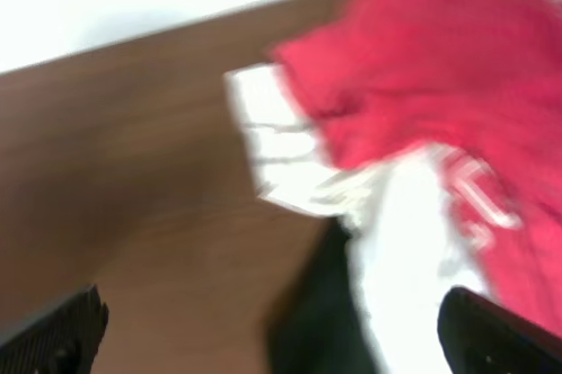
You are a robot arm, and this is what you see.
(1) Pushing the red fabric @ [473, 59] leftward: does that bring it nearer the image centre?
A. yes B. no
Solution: A.
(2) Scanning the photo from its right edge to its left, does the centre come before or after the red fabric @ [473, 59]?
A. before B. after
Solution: B.
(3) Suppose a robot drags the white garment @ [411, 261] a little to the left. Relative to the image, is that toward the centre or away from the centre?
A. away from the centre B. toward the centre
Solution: B.
